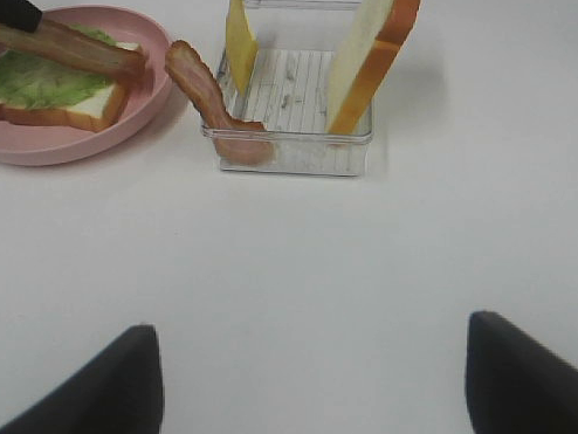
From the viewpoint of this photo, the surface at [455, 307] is 16 in away.
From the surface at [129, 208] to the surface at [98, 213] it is 1 in.
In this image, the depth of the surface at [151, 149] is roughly 20 in.
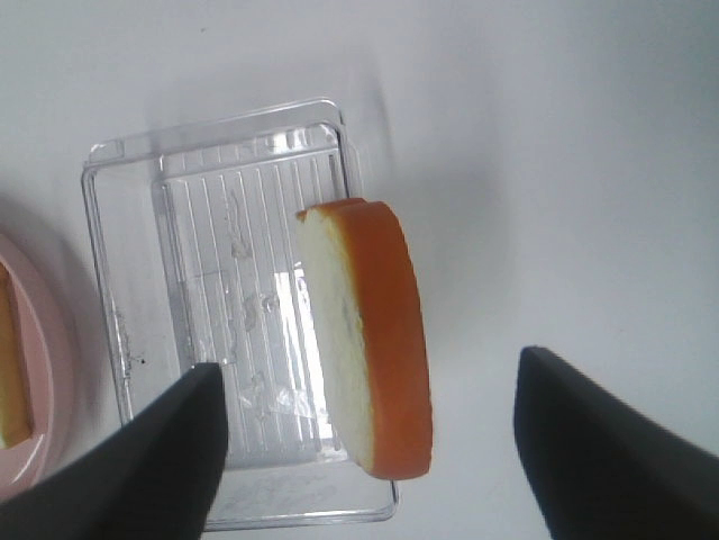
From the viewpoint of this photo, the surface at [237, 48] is 12 in away.
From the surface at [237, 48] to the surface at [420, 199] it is 5 in.
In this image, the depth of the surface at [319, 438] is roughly 12 in.
